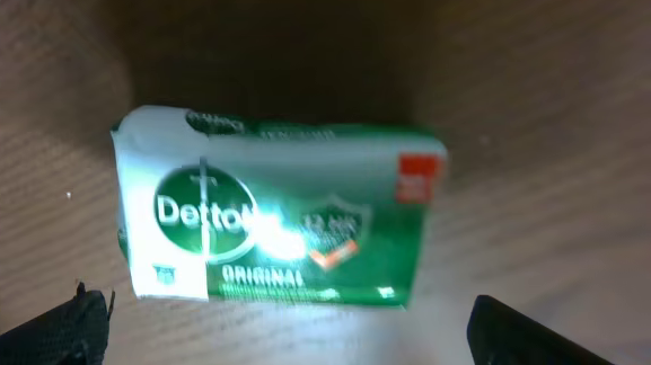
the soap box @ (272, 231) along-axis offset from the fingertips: 1.3 centimetres
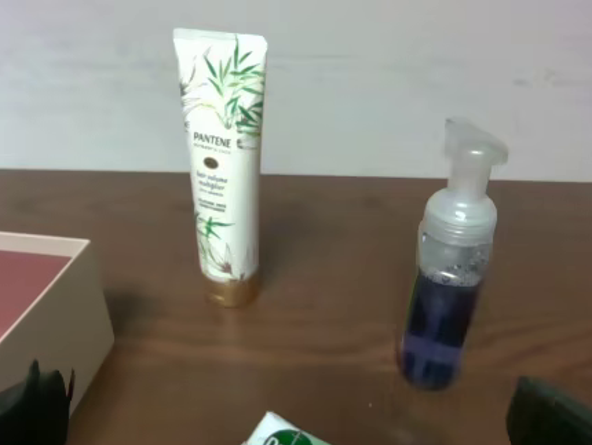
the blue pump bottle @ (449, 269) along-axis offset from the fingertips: 15.8 centimetres
